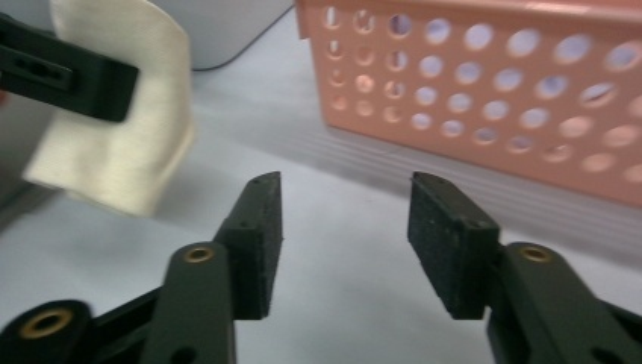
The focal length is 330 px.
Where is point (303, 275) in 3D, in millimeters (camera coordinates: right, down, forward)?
(-7, 40, 143)

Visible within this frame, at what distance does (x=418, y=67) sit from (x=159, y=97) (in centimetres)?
10.7

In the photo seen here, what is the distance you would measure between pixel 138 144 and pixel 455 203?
11.8cm

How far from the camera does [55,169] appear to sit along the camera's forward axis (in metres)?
0.125

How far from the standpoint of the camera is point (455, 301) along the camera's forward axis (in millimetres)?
72

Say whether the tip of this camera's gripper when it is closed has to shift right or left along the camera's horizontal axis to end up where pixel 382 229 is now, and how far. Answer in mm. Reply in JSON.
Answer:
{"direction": "right", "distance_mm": 20}

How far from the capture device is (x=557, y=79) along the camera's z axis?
0.398 ft

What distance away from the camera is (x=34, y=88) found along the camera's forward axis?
0.370 ft

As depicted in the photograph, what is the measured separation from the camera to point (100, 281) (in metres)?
0.150

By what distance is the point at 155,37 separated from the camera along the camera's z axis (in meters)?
0.120

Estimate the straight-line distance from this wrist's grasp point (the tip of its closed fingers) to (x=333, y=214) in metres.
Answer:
0.049

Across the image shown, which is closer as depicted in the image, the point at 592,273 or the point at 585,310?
the point at 585,310

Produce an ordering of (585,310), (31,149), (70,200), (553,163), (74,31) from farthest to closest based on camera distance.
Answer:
(31,149)
(70,200)
(553,163)
(74,31)
(585,310)

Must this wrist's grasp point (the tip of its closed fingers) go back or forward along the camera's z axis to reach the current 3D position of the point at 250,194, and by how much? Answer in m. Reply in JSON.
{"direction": "back", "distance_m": 0.024}

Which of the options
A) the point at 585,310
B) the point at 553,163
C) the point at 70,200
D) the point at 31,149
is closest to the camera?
the point at 585,310

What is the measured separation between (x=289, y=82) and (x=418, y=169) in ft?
0.375

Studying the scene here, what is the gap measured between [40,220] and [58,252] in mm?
29

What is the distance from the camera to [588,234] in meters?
0.140

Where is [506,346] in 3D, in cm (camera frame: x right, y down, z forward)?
(3.6, 3.2, 6.3)

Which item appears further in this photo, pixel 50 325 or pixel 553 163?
pixel 553 163

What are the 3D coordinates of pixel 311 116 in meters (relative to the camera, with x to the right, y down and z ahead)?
(-0.006, -0.041, 0.207)

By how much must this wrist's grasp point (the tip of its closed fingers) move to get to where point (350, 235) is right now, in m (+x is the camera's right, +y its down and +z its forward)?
(0.005, 0.018, 0.040)

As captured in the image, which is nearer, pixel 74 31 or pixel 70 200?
pixel 74 31

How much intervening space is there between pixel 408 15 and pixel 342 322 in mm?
121

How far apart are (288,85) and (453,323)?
0.581 ft

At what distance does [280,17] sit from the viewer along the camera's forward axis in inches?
11.69

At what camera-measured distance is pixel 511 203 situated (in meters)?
0.153
